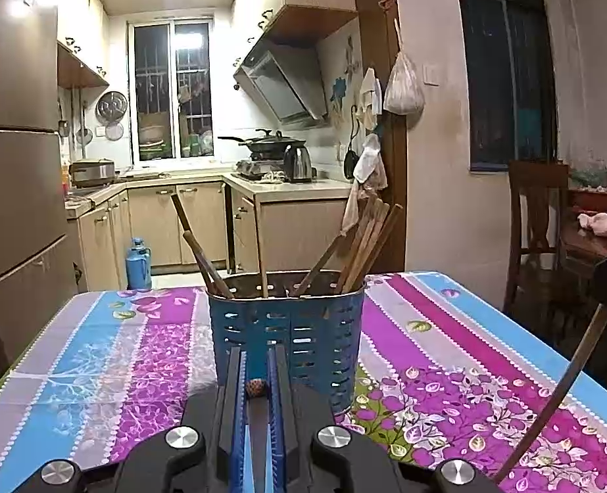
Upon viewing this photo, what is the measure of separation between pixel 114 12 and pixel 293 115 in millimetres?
1973

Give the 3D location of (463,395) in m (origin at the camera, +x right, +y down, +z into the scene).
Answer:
(0.192, 0.172, 0.430)

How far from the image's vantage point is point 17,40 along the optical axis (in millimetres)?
772

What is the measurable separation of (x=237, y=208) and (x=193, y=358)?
1971 millimetres

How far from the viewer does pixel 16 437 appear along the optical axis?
317mm

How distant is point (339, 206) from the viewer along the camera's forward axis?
1884 mm

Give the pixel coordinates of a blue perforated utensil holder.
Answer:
(287, 337)

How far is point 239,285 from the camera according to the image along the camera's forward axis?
0.422 metres

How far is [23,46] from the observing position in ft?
2.660

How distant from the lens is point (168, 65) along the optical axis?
3.287 m

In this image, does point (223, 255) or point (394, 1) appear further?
point (223, 255)

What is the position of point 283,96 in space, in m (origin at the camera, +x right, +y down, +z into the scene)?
(-0.120, -1.008, 2.591)

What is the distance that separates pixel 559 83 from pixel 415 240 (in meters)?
1.444

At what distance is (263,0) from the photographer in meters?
1.954

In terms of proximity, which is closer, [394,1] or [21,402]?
[21,402]

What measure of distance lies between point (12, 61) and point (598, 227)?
1828 millimetres

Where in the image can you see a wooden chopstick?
(256, 436)

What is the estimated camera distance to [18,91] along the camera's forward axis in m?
0.821

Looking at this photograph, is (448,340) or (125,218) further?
(125,218)

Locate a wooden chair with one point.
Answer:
(536, 225)
